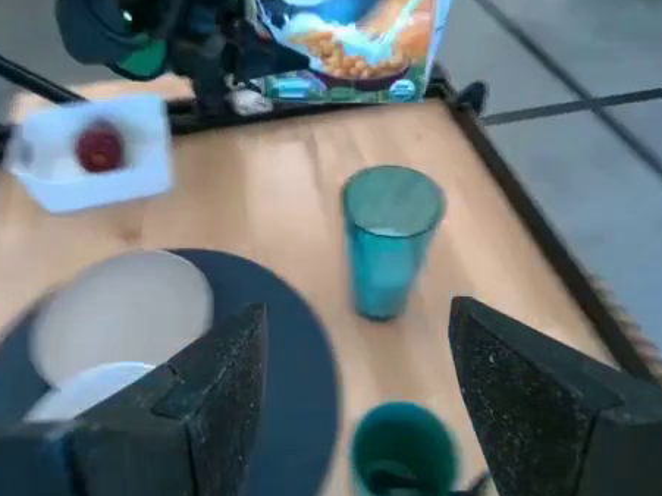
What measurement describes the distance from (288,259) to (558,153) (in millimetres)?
1822

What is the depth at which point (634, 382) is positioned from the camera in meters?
0.07

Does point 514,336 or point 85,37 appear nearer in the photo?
point 514,336

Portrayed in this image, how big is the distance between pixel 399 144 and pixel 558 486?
684 mm

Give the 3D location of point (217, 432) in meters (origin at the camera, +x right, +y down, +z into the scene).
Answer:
(-0.017, 0.027, 0.070)

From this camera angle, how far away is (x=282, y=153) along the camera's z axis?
0.71 meters

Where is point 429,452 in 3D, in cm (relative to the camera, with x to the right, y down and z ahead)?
(7.6, 16.0, 37.7)

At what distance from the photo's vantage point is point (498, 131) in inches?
84.51

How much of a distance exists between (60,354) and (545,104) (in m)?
2.35

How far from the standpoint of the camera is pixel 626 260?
167.0 centimetres

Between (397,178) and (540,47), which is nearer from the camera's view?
(397,178)

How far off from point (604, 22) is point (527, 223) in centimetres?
287.4

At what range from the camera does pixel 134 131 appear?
0.68 metres

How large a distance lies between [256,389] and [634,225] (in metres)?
2.02

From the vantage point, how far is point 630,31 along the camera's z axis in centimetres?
274.4

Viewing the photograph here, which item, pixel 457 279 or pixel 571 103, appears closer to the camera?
pixel 457 279

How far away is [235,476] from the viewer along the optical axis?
8.0 centimetres

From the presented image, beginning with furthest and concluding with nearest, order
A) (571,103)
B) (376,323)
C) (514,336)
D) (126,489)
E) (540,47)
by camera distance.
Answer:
(540,47), (571,103), (376,323), (514,336), (126,489)

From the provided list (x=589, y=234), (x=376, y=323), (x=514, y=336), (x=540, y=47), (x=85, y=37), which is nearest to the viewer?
(x=514, y=336)

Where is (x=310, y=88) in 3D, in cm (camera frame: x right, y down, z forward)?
(-2.2, -16.3, 48.7)

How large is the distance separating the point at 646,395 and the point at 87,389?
1.414 feet

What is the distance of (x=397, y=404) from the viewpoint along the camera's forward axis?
360 millimetres

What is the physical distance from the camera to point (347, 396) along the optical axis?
469 millimetres
